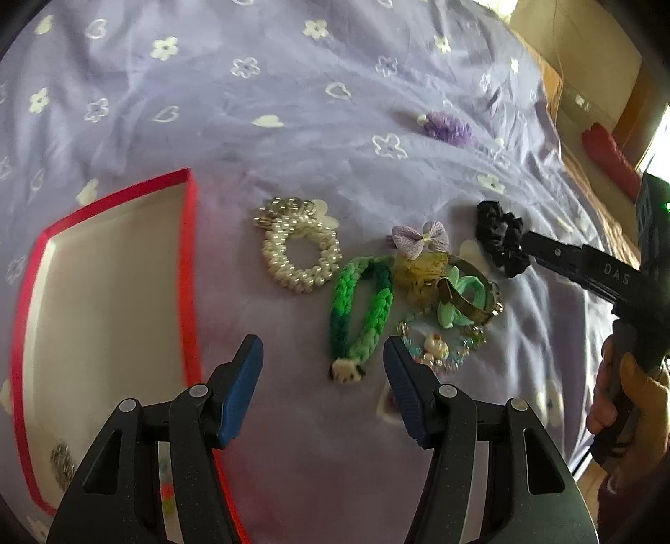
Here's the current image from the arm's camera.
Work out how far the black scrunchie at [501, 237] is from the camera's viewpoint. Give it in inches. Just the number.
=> 7.9
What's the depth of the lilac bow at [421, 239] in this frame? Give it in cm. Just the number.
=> 17.2
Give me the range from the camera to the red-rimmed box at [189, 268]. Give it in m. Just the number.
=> 0.159
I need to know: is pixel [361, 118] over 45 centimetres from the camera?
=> nope
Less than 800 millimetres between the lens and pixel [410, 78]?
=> yep
